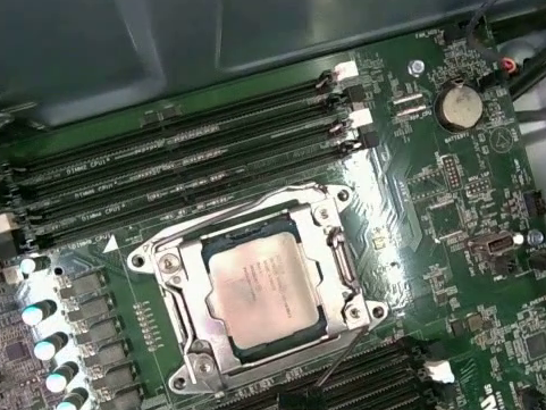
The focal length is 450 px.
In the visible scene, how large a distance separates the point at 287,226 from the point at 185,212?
4.4cm

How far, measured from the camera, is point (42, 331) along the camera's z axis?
0.601 ft

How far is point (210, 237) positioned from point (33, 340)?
0.277ft

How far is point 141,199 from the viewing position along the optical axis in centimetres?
19.2

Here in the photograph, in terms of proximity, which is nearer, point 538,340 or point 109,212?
point 109,212

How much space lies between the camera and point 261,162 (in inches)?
7.82

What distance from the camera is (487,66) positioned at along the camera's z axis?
21.9 cm

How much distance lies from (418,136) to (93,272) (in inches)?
6.16

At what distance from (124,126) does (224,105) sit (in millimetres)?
43

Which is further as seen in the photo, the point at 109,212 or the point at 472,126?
the point at 472,126

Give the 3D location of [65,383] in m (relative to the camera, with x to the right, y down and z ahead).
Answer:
(-0.084, 0.072, 0.176)

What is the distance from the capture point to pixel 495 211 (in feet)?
0.711

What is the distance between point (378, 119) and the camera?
21.0 cm

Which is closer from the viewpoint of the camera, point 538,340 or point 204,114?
point 204,114

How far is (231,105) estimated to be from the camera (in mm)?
197

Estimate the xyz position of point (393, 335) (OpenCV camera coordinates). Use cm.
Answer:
(5.6, 6.1, 20.6)

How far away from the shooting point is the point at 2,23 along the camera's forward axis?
0.369 feet

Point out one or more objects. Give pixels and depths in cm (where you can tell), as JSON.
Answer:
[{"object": "thin wire lever", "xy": [343, 354]}, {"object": "green circuit board", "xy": [448, 242], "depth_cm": 21.2}, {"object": "cpu cover", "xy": [335, 254], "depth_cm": 19.8}]
